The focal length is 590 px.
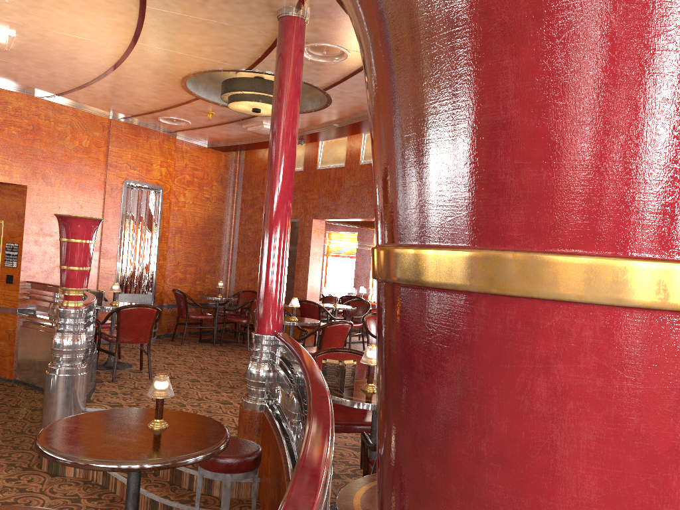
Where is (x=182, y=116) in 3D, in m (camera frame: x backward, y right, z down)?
(-7.96, -2.12, -1.98)

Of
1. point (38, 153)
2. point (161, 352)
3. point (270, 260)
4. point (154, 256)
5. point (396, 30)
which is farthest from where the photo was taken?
point (154, 256)

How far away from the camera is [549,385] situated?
0.27 meters

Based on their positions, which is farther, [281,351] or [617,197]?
[281,351]

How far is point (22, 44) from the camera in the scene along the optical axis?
5.49 meters

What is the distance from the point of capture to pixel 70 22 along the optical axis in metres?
4.84

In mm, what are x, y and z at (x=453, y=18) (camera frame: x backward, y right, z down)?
(-285, 55, -118)

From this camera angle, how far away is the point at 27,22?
4935 mm

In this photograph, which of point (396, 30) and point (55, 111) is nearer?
point (396, 30)

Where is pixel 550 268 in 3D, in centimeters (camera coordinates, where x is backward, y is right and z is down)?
(-26, 9, 0)

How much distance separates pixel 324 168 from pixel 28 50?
4489 millimetres

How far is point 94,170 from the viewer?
807cm

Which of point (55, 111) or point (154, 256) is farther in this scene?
point (154, 256)

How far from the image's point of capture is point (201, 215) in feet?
32.4

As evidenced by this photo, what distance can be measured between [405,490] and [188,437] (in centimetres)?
256

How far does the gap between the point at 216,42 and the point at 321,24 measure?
108cm

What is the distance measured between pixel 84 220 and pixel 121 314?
5.00ft

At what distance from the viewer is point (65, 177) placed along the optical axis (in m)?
7.70

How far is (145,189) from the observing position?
8.93 metres

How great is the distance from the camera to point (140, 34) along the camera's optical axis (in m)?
4.97

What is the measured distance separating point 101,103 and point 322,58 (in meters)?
3.70

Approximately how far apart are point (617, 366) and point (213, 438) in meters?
2.66

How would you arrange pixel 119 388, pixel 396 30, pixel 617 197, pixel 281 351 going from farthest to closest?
1. pixel 119 388
2. pixel 281 351
3. pixel 396 30
4. pixel 617 197
